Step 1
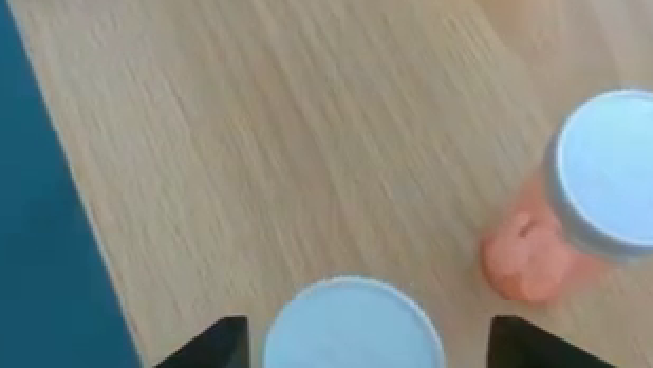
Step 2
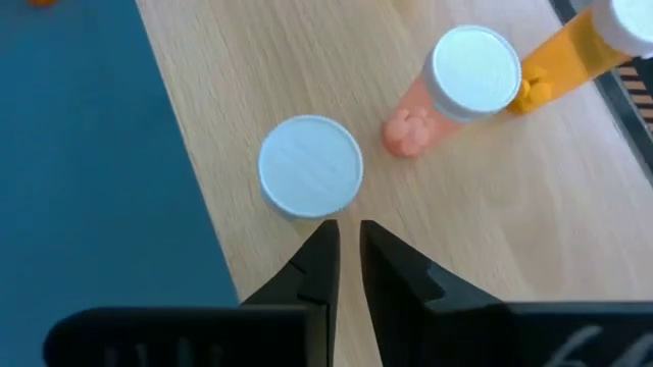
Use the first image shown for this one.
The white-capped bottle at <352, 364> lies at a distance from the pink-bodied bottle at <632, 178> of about 0.052 metres.
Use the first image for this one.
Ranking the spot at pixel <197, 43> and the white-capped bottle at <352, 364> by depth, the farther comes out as the spot at pixel <197, 43>.
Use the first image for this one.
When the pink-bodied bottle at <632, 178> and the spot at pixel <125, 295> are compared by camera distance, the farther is the spot at pixel <125, 295>.
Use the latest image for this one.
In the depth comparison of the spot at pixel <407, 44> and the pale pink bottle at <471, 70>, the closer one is the pale pink bottle at <471, 70>.
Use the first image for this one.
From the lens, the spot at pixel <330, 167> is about 0.173 metres away.
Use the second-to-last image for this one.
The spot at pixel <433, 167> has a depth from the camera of 0.173 metres.
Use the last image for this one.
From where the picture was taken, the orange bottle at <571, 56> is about 0.122 metres away.
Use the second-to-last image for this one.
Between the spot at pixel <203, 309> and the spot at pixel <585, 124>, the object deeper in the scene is the spot at pixel <203, 309>.
